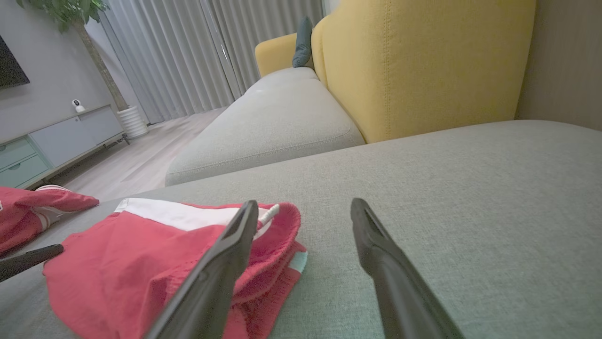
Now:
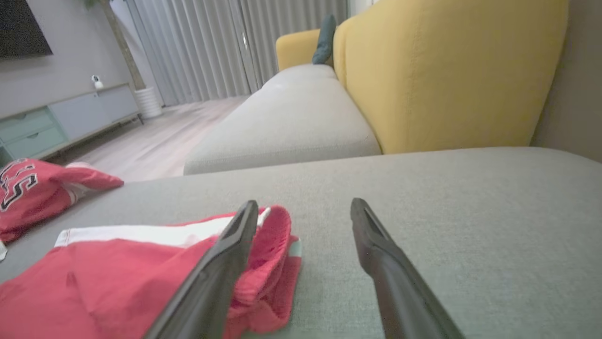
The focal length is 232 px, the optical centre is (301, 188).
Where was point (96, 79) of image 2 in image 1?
[76, 103]
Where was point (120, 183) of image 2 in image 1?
[95, 202]
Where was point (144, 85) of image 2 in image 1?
[126, 105]
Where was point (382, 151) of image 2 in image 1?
[365, 142]
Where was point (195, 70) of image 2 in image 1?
[177, 85]
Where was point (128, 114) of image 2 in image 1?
[112, 135]
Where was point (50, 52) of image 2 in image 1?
[27, 81]
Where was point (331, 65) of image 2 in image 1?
[311, 66]
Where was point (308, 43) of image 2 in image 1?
[286, 47]
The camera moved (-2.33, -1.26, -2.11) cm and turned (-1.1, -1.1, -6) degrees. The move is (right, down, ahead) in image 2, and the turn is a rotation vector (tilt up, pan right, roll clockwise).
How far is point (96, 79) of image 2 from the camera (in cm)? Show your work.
Same point in image 1: (76, 103)
Lens distortion: too large to triangulate
Depth by eye ≈ 255.1 cm
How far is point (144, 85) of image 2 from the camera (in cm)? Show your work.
Same point in image 1: (126, 105)
Lens distortion: small
Without the rotation = (126, 105) rotated by (1.1, 1.1, 6) degrees = (141, 84)
Shift in x = 141 − 144 = -3 px, too small to triangulate
Depth by eye ≈ 308.9 cm
